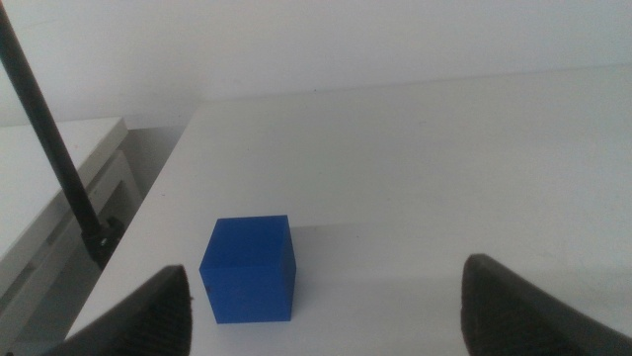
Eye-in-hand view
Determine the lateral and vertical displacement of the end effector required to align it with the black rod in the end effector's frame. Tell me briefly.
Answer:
0.248 meters left and 0.032 meters up.
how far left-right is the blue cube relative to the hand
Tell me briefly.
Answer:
Should be 0.042 meters left.
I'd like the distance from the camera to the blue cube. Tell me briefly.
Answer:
Depth: 0.252 meters.
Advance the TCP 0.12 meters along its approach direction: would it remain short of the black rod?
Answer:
Yes.
